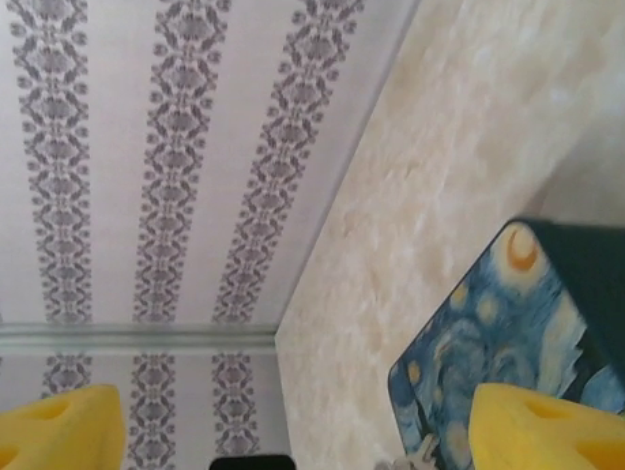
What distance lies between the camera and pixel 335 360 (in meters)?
0.67

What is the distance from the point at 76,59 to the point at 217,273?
15.94 inches

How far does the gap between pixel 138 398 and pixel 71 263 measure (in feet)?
0.83

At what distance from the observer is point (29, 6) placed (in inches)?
18.97

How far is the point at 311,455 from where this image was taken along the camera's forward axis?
0.74m

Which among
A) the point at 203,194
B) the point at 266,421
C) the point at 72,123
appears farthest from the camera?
the point at 266,421

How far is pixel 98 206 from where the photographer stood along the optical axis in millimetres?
695

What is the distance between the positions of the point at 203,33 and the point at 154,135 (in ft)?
0.48

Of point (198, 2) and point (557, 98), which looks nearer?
point (557, 98)

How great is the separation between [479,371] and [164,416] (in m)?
0.71

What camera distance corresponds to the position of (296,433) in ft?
2.63

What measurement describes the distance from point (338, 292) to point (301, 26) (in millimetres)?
316

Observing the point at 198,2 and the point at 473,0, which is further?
the point at 198,2

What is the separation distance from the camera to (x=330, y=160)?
0.70 metres

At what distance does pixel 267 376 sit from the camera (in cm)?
94.3

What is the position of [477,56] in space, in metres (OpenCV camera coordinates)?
(0.128, -0.138, 0.413)

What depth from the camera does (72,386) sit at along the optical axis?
0.85 metres

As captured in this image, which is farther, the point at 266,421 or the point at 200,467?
the point at 266,421

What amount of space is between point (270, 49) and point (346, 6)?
9.1 centimetres

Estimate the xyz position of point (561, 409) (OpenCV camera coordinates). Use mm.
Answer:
(37, 26, 82)

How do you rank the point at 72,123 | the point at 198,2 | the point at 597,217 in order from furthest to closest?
the point at 72,123 → the point at 198,2 → the point at 597,217

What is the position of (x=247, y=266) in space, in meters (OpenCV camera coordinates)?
(-0.103, 0.049, 0.845)

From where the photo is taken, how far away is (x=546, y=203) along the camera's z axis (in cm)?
33.8
